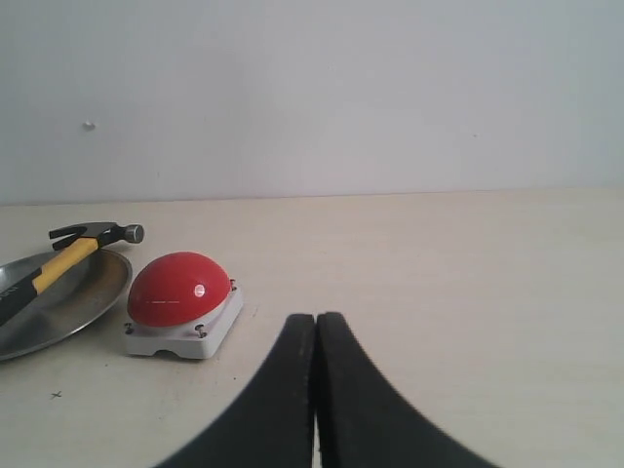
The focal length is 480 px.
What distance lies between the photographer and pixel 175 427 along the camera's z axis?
35.7cm

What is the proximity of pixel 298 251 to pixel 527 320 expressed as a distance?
25.9 centimetres

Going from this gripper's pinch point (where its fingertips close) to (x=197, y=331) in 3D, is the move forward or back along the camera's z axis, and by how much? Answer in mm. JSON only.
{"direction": "forward", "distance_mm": 278}

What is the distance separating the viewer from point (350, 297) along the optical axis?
482 millimetres

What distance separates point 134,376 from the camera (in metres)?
0.408

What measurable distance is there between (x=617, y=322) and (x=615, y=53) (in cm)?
33.1

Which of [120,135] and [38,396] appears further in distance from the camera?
[120,135]

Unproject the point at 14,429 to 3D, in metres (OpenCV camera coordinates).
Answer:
(-0.227, 0.164, 0.370)

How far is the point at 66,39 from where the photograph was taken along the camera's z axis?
639 mm

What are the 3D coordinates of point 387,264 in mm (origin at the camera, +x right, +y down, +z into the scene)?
(85, 55, 531)

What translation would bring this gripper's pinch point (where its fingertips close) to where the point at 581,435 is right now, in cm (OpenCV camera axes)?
(17.8, 11.2, 20.1)

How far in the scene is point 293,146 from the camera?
0.678 meters

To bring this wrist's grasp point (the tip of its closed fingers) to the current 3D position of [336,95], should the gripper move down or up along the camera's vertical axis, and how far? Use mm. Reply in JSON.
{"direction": "up", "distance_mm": 191}

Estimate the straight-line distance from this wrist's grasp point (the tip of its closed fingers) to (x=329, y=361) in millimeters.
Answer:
29

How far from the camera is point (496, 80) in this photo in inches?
23.51

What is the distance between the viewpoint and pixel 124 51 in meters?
0.637

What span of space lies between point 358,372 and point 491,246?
496mm

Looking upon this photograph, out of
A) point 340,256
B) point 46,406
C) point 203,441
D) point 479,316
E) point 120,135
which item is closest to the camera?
point 203,441

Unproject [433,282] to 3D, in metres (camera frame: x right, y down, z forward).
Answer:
(0.125, 0.069, 0.492)

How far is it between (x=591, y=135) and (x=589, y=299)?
27.0 cm

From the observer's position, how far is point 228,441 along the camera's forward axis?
0.067 m

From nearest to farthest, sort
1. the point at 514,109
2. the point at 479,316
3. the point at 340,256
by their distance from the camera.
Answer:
the point at 479,316
the point at 340,256
the point at 514,109

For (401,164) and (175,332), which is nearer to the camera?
(175,332)

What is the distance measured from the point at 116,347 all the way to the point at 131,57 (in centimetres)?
38.8

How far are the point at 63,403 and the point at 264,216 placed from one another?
346 mm

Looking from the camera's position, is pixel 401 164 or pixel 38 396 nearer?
pixel 38 396

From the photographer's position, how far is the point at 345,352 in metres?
0.094
